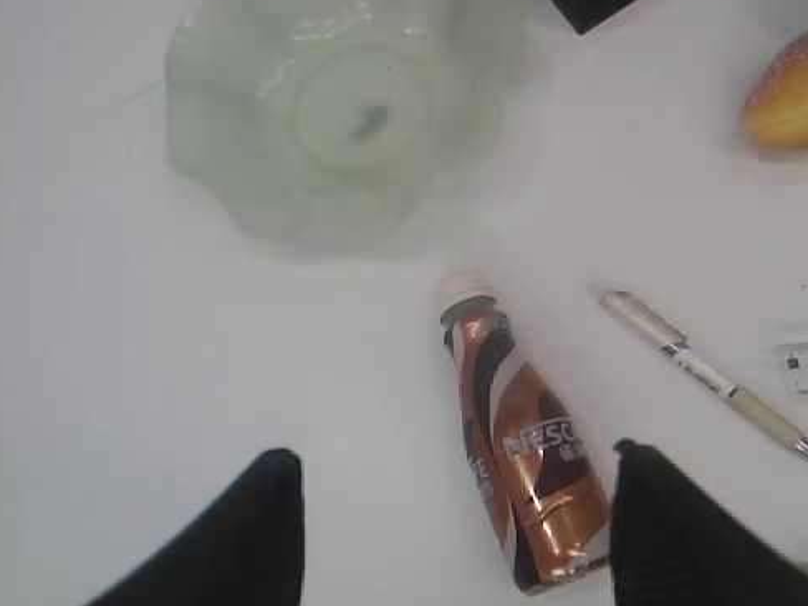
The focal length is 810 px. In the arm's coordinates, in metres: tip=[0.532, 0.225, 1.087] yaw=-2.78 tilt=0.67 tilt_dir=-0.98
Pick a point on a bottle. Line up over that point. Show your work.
Bottle: pixel (545, 499)
Going straight down, the gripper lands at: (554, 523)
Error right in the picture ≈ -0.003 m
Error up in the picture ≈ 0.011 m
Picture right, in the arm's axes = (cos(yaw), sin(yaw)) = (cos(-2.78), sin(-2.78)) = (-0.935, -0.354)
Picture up, in the arm's axes = (-sin(yaw), cos(yaw)) = (0.354, -0.935)
Move = error right × picture right + error up × picture up = -0.003 × (-0.935, -0.354) + 0.011 × (0.354, -0.935) = (0.007, -0.009) m
Target = tip + move = (0.532, 0.225) + (0.007, -0.009) = (0.539, 0.216) m
Length of the move = √(0.007² + (-0.009)²) = 0.011 m
Lined up before the move (within 0.02 m)? 0.011 < 0.02, so yes
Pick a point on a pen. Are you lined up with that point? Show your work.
Pen: pixel (651, 327)
Going straight down, the gripper lands at: (554, 523)
Error right in the picture ≈ 0.053 m
Error up in the picture ≈ 0.104 m
Picture right, in the arm's axes = (cos(yaw), sin(yaw)) = (cos(-2.78), sin(-2.78)) = (-0.935, -0.354)
Picture up, in the arm's axes = (-sin(yaw), cos(yaw)) = (0.354, -0.935)
Move = error right × picture right + error up × picture up = 0.053 × (-0.935, -0.354) + 0.104 × (0.354, -0.935) = (-0.013, -0.116) m
Target = tip + move = (0.532, 0.225) + (-0.013, -0.116) = (0.519, 0.109) m
Length of the move = √((-0.013)² + (-0.116)²) = 0.117 m
Lined up (within 0.02 m)? 0.117 ≥ 0.02, so no
